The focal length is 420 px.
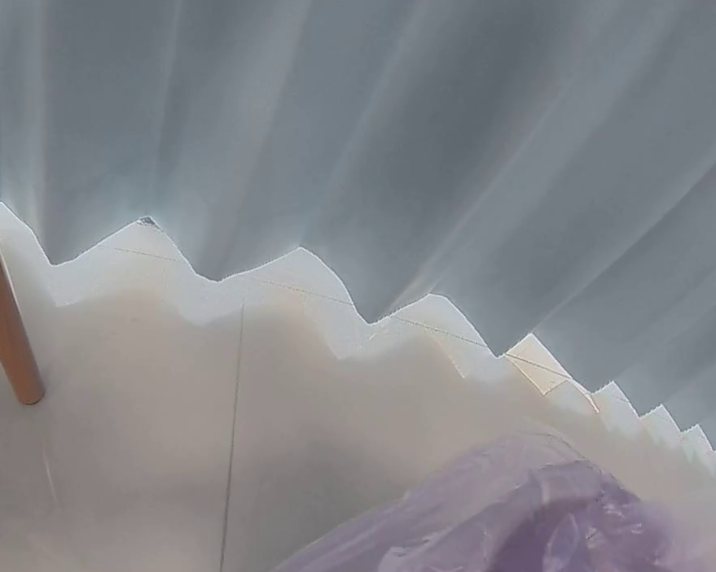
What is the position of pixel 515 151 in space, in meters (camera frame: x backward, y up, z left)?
(-0.423, 0.129, -0.151)

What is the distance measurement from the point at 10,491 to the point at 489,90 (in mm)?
545

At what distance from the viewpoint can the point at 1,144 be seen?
333 mm

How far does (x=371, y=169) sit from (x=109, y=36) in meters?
0.28

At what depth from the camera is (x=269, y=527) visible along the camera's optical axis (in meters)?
0.33

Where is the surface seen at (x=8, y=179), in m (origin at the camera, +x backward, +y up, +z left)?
(-0.360, 0.141, 0.351)

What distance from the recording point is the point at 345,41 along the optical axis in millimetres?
371

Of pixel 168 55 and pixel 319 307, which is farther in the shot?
pixel 319 307

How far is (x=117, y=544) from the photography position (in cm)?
25.2

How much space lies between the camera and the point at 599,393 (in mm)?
814

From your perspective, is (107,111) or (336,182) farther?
(336,182)

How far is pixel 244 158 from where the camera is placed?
38.3 cm

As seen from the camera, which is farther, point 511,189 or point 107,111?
point 511,189

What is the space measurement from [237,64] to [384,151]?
0.545 ft

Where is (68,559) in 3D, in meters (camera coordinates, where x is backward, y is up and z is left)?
(-0.224, -0.204, 0.214)

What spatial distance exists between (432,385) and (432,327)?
0.11m

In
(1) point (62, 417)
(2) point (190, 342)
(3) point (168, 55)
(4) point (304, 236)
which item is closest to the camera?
(1) point (62, 417)

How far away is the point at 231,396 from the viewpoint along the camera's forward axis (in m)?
0.40

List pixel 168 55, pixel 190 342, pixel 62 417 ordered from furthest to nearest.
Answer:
pixel 190 342 > pixel 168 55 > pixel 62 417

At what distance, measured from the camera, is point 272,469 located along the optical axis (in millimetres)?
369

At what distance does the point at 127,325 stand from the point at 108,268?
0.306 ft

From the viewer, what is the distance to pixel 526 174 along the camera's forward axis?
520 mm

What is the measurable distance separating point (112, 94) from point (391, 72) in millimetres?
251
